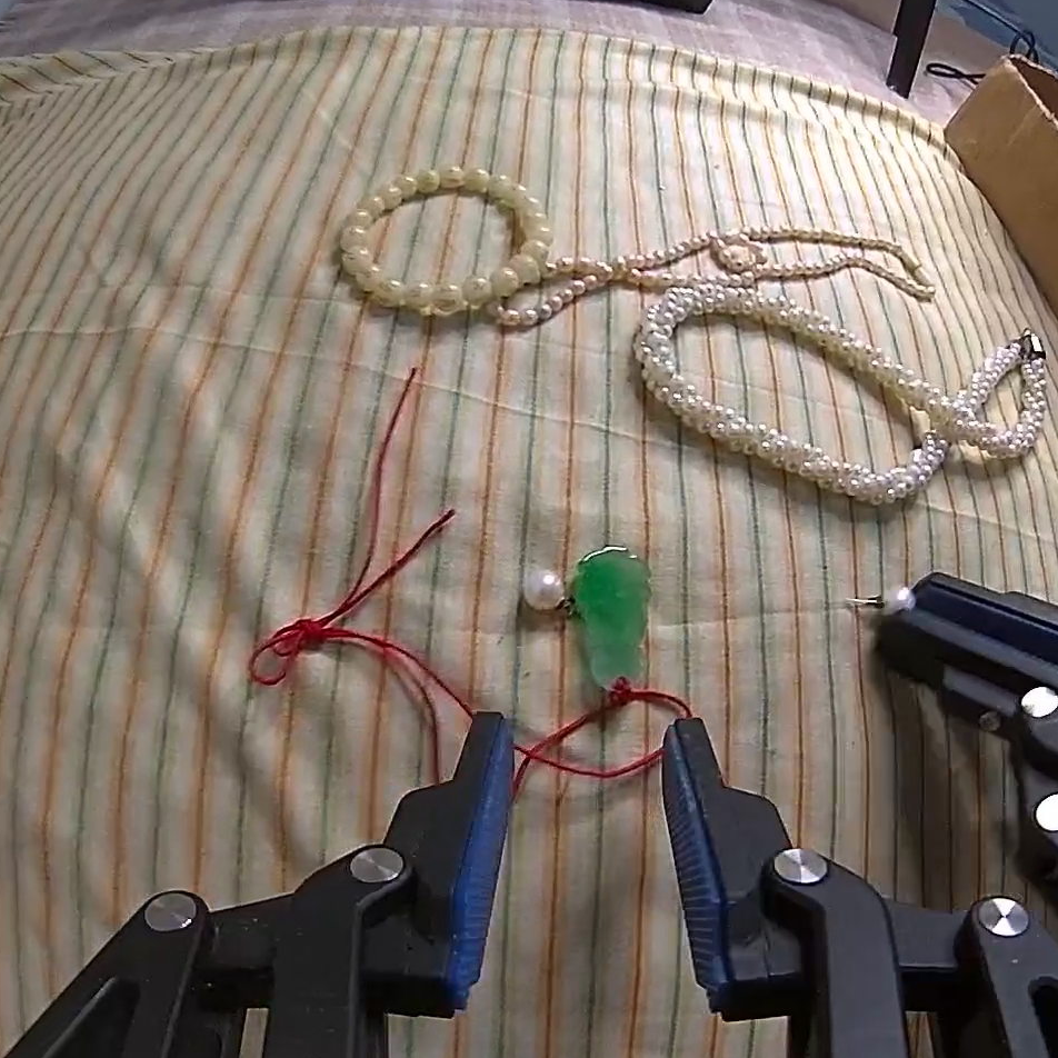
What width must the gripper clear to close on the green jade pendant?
0.6 in
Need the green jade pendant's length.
1.2 in
